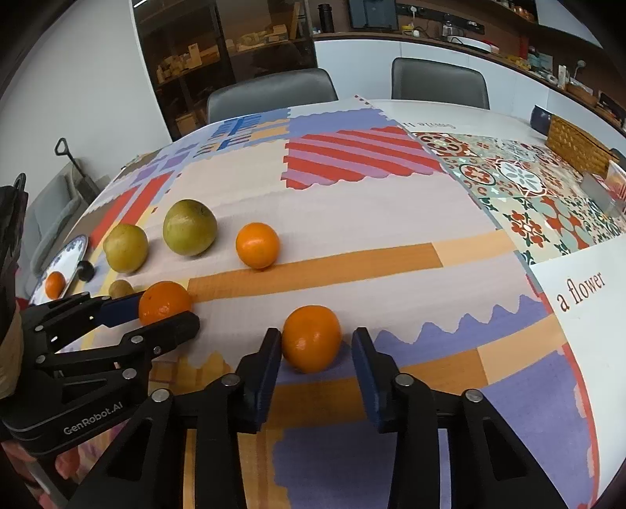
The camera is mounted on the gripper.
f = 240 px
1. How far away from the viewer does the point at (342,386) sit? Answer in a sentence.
The image puts the point at (342,386) at a depth of 117 millimetres.
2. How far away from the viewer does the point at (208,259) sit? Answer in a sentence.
The image puts the point at (208,259) at a depth of 191 millimetres.
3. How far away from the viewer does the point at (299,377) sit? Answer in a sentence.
The image puts the point at (299,377) at a depth of 123 millimetres.
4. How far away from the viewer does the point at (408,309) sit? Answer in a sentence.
The image puts the point at (408,309) at a depth of 140 millimetres.
